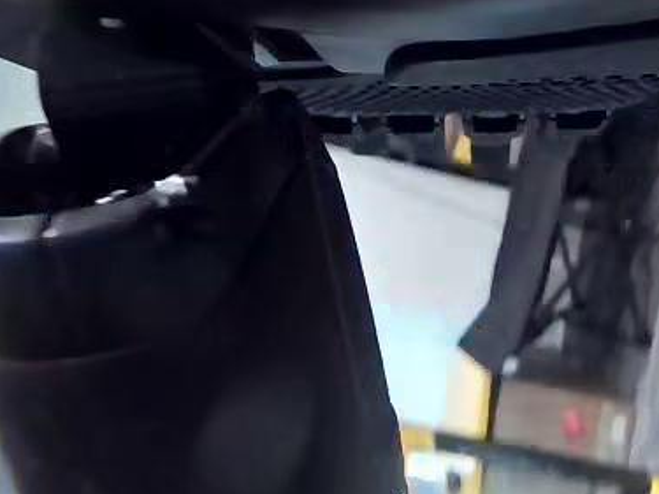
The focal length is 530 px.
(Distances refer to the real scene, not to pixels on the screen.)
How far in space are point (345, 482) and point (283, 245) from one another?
35 millimetres

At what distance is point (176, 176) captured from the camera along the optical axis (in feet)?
0.183

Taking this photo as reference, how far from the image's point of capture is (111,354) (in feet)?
0.194

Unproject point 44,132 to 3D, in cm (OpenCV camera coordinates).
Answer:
(-3.4, -1.4, 6.7)

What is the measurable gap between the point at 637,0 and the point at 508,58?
0.016 m

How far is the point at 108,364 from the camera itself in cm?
6.0

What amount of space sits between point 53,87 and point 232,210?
0.024 metres

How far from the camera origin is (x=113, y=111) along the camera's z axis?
0.060 m

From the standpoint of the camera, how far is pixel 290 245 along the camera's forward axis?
0.218 ft

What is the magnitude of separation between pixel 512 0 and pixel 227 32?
31 millimetres

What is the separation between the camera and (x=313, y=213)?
0.071m

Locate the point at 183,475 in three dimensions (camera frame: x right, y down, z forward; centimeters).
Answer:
(-1.6, 2.5, 6.5)

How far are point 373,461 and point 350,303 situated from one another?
0.024 m

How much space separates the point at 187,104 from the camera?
0.059 m

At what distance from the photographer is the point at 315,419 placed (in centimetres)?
7.2

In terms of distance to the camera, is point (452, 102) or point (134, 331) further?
point (452, 102)

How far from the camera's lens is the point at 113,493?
6.7 cm

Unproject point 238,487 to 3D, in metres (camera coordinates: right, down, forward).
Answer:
(-0.010, 0.028, 0.067)

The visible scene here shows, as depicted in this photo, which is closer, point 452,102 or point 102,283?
point 102,283

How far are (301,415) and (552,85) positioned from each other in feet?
0.183
